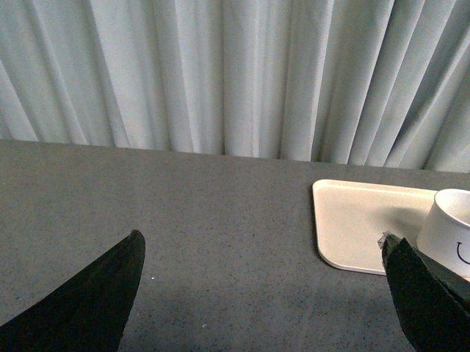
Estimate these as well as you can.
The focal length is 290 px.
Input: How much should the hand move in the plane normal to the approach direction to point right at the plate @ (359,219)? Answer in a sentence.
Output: Aligning the claw with the plate @ (359,219) in the gripper's frame takes 200 mm right and 231 mm down.
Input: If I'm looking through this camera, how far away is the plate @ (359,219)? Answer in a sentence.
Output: The plate @ (359,219) lies at roughly 487 mm from the camera.
